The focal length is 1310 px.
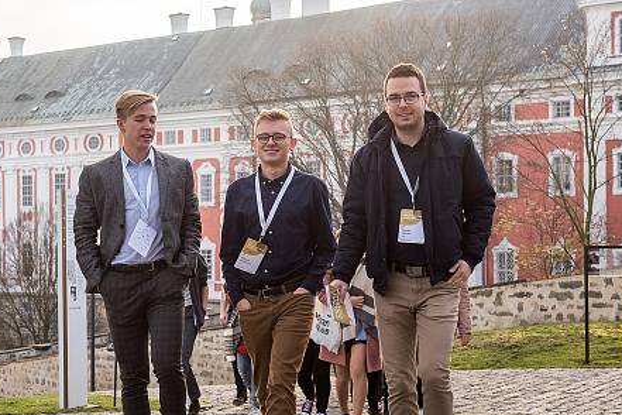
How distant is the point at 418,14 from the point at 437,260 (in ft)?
162

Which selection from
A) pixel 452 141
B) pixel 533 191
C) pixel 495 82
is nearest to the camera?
pixel 452 141

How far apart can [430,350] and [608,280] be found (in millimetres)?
20294

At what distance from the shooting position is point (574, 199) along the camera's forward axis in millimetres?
47842

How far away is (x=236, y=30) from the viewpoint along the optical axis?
67.9 m

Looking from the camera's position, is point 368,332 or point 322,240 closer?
point 322,240

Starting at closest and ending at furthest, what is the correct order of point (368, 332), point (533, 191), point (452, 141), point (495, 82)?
point (452, 141), point (368, 332), point (495, 82), point (533, 191)

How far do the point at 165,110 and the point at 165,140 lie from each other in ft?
5.16

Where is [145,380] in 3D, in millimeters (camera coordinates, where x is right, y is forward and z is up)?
(-865, 6839, -906)

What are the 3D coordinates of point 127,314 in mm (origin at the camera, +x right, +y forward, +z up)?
(-934, 6645, -543)

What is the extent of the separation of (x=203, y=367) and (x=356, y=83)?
39.0 feet

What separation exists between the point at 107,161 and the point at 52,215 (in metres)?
55.5

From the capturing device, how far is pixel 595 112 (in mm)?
47563

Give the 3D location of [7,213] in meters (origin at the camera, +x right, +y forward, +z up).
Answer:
(-16.60, 71.06, -0.35)

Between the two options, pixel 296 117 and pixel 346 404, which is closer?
pixel 346 404

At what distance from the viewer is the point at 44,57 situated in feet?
252

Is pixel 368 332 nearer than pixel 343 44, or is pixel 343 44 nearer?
pixel 368 332

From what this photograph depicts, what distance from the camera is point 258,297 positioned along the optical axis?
675 centimetres

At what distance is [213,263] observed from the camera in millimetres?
60508

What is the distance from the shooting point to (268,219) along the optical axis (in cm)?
679

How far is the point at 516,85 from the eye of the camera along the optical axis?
47.7m

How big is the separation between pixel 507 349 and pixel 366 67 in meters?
19.5

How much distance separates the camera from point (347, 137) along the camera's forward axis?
4224 centimetres
